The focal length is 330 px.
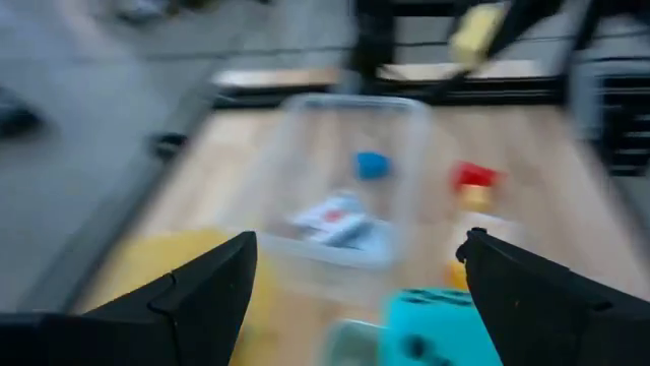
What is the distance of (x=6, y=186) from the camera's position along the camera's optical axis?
209.4 centimetres

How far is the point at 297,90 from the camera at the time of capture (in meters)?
0.759

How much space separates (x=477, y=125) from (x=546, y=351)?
61.0 cm

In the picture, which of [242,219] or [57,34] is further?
[57,34]

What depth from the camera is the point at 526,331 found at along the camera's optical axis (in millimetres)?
75

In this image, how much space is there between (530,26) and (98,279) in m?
0.598

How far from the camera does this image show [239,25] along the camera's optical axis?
10.891ft

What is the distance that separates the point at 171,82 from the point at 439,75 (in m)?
2.674

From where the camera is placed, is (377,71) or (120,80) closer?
(377,71)

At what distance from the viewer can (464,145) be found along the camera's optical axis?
0.578m

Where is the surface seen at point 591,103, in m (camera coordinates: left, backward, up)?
(-0.446, -0.550, 0.140)

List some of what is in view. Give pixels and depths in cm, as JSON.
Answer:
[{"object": "small blue block", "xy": [371, 164], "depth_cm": 53.5}]

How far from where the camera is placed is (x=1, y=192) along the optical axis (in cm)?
206.2

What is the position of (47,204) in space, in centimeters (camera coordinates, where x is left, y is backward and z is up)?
(167.1, -193.6, -11.3)

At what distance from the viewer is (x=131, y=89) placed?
278.2cm

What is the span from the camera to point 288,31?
2.965m

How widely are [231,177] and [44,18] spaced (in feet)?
15.855

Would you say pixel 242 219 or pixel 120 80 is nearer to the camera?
pixel 242 219
